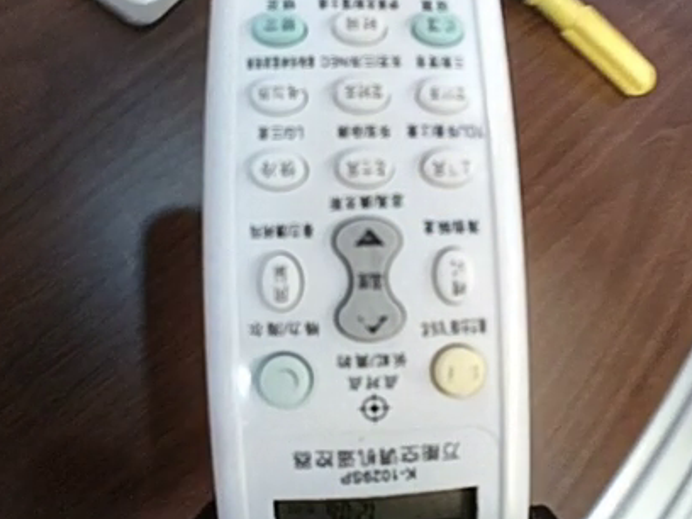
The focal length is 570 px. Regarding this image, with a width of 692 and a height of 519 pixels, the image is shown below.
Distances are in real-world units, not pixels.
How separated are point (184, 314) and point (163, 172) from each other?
47mm

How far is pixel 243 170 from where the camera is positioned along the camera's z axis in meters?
0.081

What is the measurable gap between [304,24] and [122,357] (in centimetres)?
12.3

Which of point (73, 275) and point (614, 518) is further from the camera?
point (614, 518)

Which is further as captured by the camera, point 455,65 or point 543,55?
point 543,55

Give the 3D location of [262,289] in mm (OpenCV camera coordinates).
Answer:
(-12, 4, 80)

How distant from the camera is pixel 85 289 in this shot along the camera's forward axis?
16.6cm

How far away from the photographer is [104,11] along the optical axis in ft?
0.595

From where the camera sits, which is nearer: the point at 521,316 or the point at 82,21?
the point at 521,316

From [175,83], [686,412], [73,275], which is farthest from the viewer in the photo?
[686,412]

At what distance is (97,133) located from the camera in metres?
0.175

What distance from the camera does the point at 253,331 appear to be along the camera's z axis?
0.079 m

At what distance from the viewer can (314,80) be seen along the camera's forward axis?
83 mm

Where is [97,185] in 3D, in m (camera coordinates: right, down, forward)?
(-0.080, -0.023, 0.172)

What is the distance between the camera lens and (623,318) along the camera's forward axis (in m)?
0.240

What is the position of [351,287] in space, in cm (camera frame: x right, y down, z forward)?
(0.1, 0.4, 8.1)

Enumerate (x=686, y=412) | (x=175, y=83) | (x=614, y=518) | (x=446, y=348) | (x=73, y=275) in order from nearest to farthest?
(x=446, y=348), (x=73, y=275), (x=175, y=83), (x=614, y=518), (x=686, y=412)

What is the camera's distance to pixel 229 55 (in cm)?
8.3

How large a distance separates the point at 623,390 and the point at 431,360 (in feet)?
0.639

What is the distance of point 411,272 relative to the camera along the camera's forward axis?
0.082 metres

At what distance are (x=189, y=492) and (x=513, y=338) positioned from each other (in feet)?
0.418

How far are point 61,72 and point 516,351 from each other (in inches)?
6.76

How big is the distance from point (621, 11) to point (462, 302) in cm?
29.0
